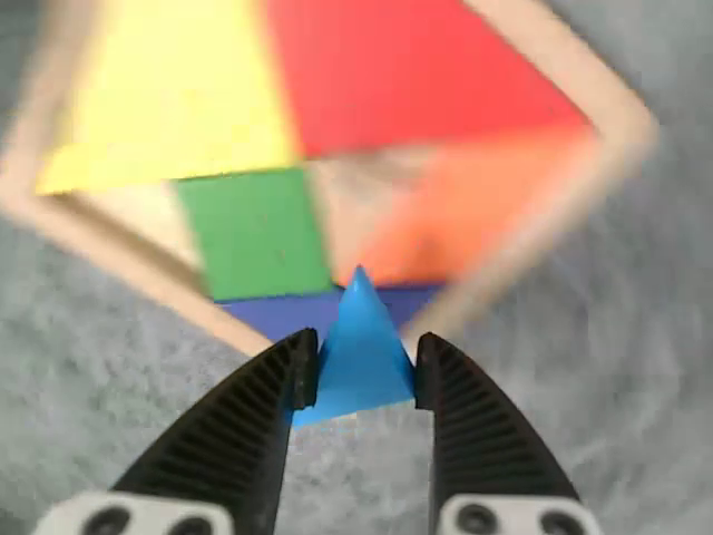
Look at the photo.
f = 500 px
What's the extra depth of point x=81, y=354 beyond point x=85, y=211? 2.9 cm
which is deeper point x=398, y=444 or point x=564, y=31 Point x=398, y=444
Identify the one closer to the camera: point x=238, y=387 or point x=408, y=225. Point x=238, y=387
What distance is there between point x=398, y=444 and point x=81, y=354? 11.5 cm
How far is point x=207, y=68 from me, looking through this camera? 12.1 cm
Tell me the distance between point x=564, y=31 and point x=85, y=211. 13.3 cm
